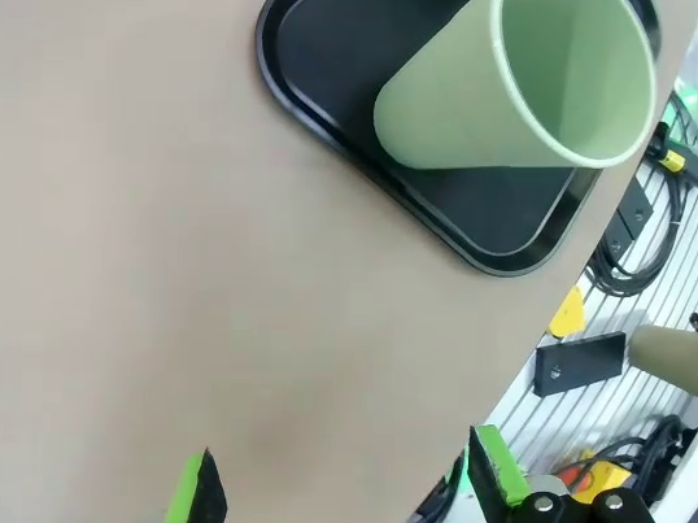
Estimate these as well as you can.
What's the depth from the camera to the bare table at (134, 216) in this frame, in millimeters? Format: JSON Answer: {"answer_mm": 259}
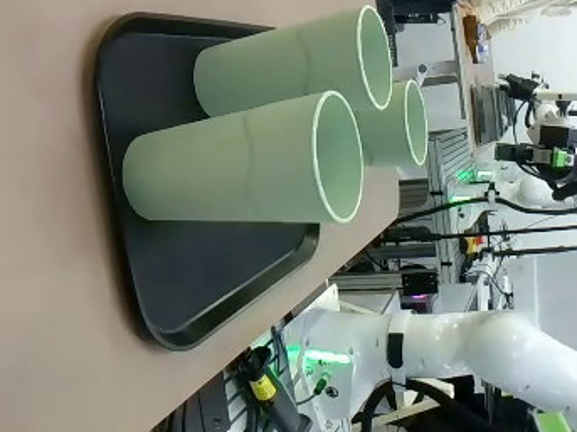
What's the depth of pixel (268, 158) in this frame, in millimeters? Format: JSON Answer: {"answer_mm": 369}
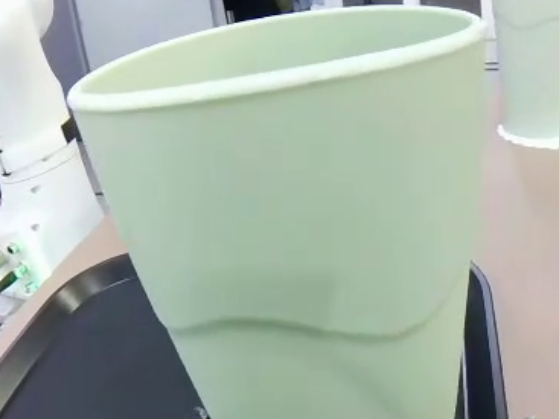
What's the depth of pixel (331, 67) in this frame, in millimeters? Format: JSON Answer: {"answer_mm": 76}
